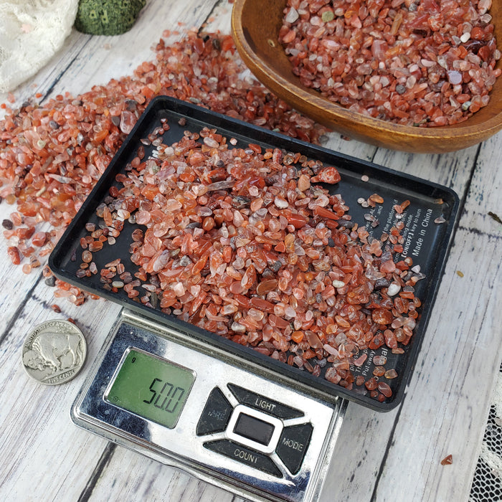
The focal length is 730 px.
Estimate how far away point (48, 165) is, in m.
0.26
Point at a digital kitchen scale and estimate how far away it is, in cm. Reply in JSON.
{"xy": [207, 413], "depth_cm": 21.0}
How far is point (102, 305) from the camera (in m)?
0.24
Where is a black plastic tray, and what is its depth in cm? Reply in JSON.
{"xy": [350, 188], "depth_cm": 24.1}
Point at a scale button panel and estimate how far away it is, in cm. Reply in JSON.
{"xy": [254, 431], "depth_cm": 20.8}
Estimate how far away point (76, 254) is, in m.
0.23
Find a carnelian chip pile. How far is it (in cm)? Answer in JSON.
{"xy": [257, 257], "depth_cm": 21.6}
